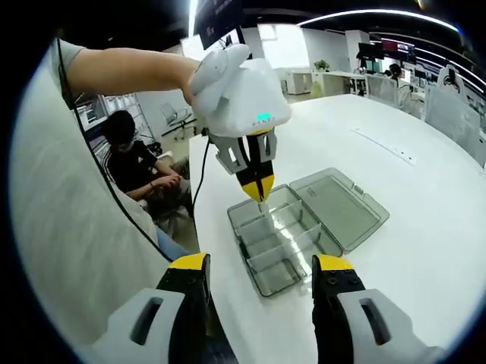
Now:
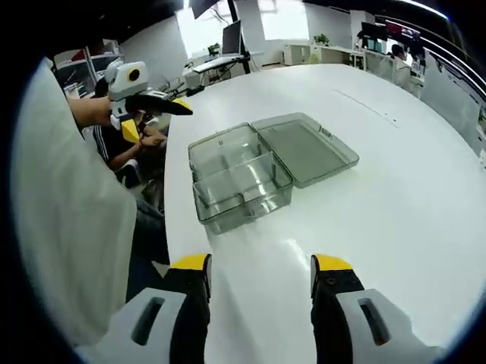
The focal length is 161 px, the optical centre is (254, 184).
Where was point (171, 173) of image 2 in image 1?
[206, 233]
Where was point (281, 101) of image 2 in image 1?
[306, 149]
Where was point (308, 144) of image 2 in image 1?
[344, 203]
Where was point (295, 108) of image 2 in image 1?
[321, 158]
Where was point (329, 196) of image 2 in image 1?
[365, 253]
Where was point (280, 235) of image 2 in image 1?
hidden
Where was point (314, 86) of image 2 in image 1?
[332, 127]
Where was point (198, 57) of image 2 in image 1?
hidden
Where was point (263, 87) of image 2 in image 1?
[282, 130]
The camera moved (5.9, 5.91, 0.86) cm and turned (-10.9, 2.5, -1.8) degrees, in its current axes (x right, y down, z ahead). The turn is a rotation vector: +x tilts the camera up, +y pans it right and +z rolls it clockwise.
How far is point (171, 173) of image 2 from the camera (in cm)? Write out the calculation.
Match in image 1: (206, 233)
Lens distortion: too large to triangulate
Estimated depth ≈ 30.0 cm
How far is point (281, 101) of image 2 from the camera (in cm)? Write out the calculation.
Match in image 1: (306, 149)
Lens distortion: too large to triangulate
Estimated depth ≈ 41.5 cm
